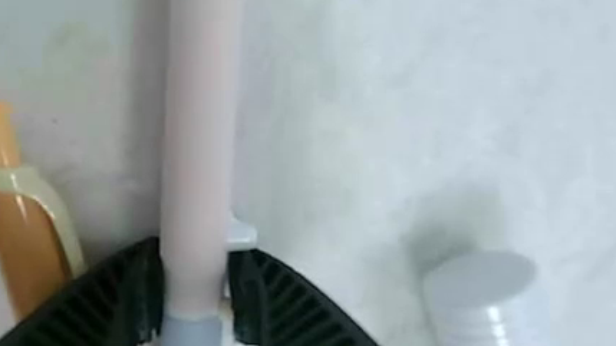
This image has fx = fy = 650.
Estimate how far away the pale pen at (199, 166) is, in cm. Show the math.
Actual size ≈ 1.2 cm
Endpoints: (163, 164), (231, 168)
Apparent size = √((231 - 163)² + (168 - 164)²) = 68 px
Distance from the camera = focal length · actual size / apparent size = 650 · 1.2 / 68 = 11.5 cm
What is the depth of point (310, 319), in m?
0.100
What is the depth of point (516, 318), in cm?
10.7
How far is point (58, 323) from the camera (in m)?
0.099
